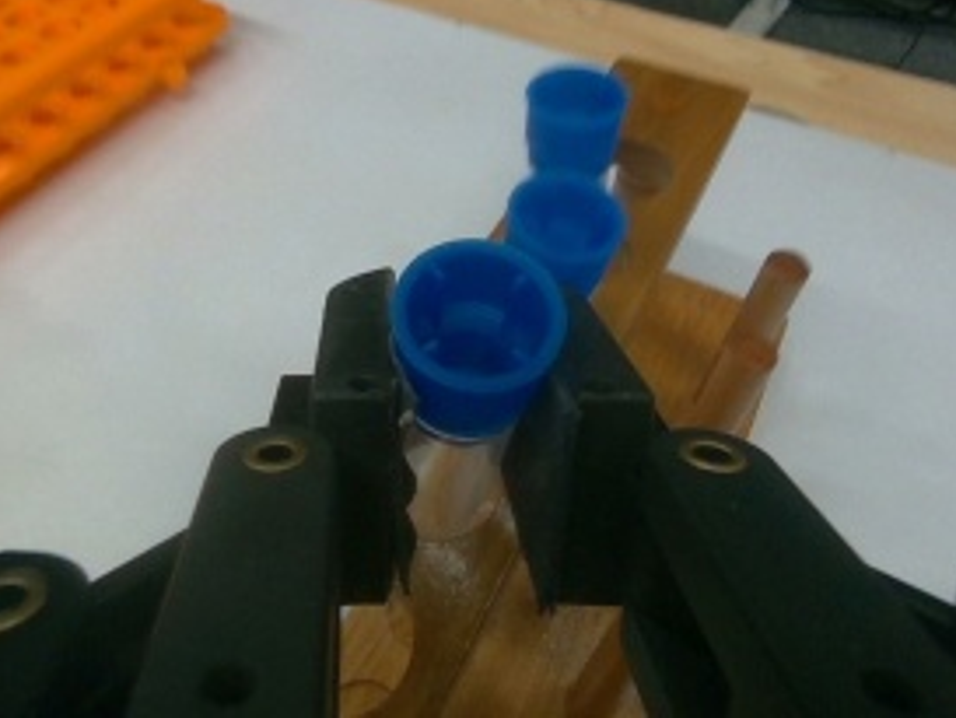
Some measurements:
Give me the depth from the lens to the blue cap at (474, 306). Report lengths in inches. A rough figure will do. 4 inches
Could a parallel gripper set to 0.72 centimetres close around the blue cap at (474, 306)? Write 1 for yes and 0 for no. 0
